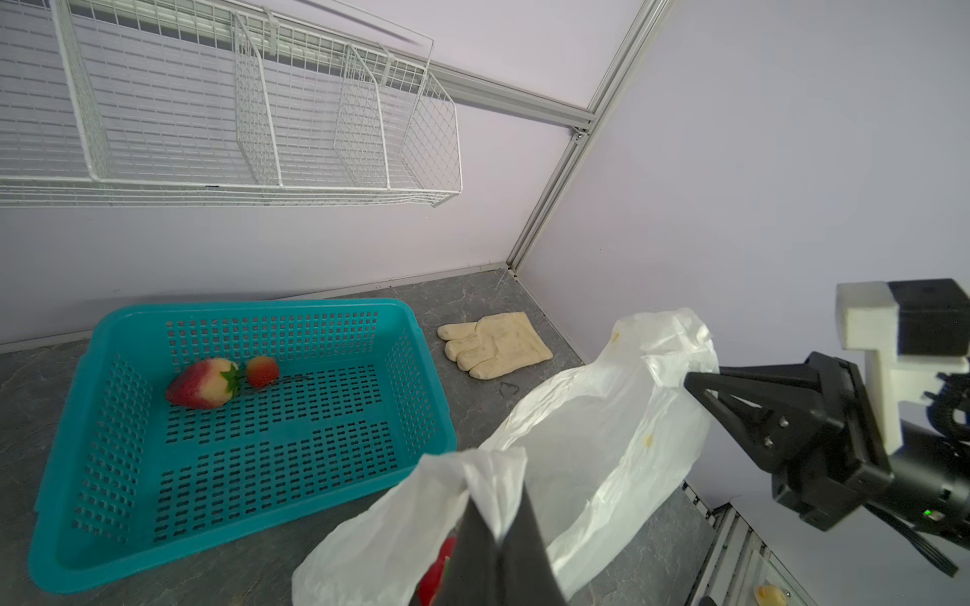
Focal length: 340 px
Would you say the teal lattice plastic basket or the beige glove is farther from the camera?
The beige glove.
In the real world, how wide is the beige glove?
Approx. 13.6 centimeters.
